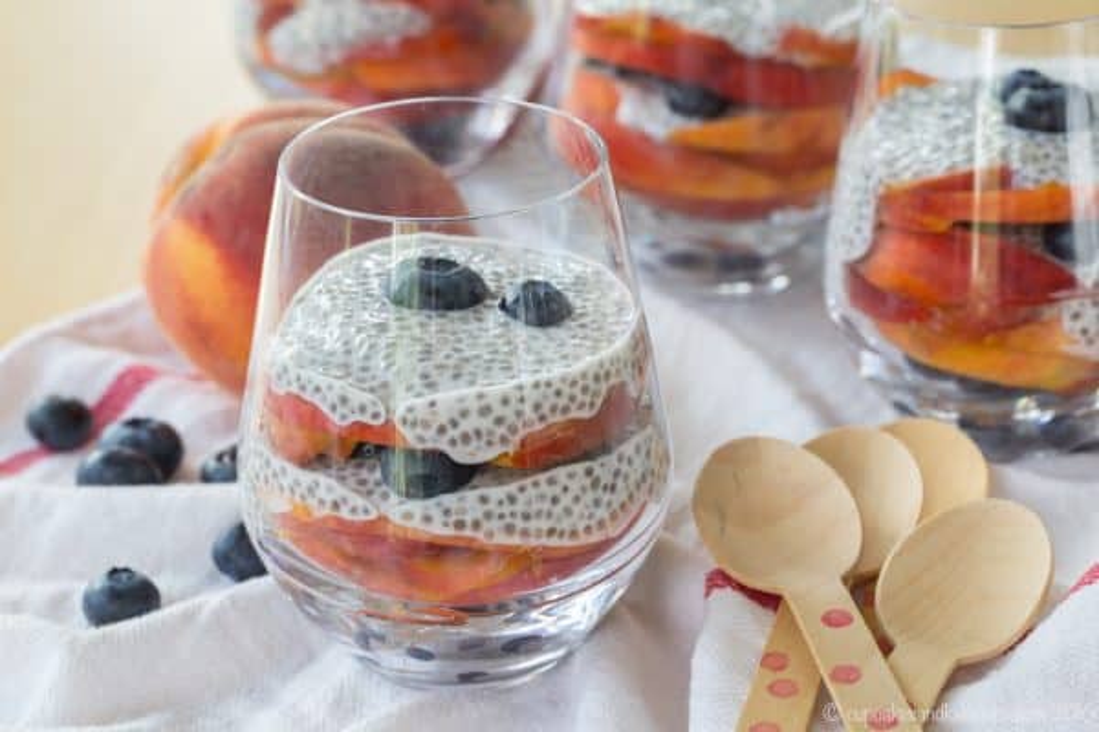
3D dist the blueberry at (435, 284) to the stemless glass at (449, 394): 2 centimetres
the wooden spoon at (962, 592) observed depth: 51 centimetres
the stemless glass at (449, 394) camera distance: 47 centimetres
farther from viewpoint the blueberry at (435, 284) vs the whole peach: the whole peach
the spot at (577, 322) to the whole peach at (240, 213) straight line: 13 centimetres
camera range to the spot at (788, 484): 55 centimetres
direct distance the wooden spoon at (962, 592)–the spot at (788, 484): 5 centimetres
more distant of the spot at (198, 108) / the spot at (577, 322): the spot at (198, 108)
